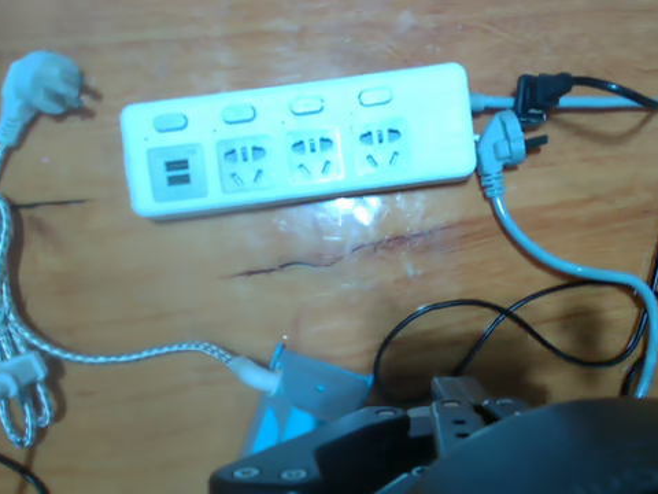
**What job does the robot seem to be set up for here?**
Probably plugging in power cords

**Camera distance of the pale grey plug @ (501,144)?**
37.9cm

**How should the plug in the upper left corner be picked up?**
Grip its body, not the cord or prongs

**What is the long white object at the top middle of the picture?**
It is a power strip with several sockets, switches and USB ports.

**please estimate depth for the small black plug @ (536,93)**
36.2cm

